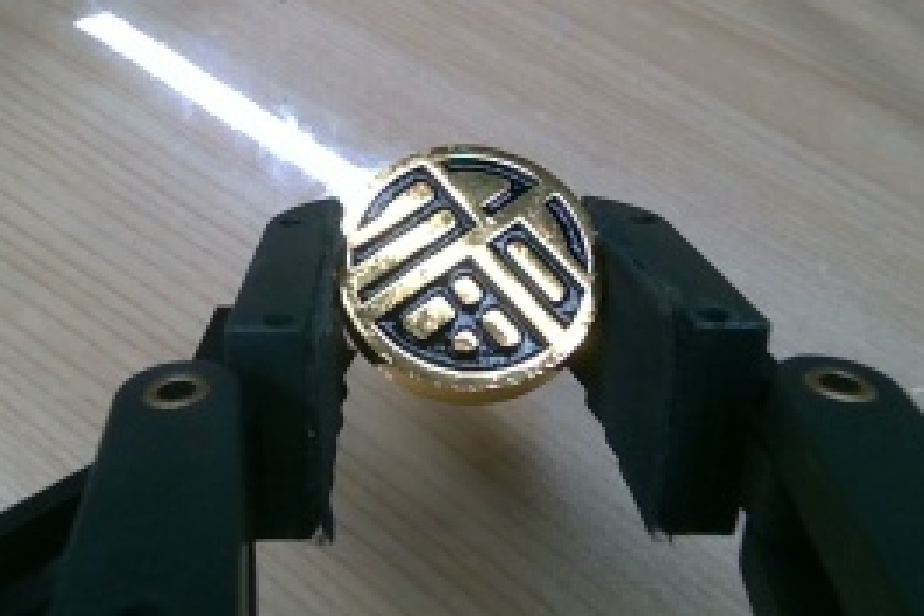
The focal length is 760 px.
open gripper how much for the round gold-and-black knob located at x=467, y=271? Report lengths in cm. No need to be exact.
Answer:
3 centimeters
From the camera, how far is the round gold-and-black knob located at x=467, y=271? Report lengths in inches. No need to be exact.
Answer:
3 inches
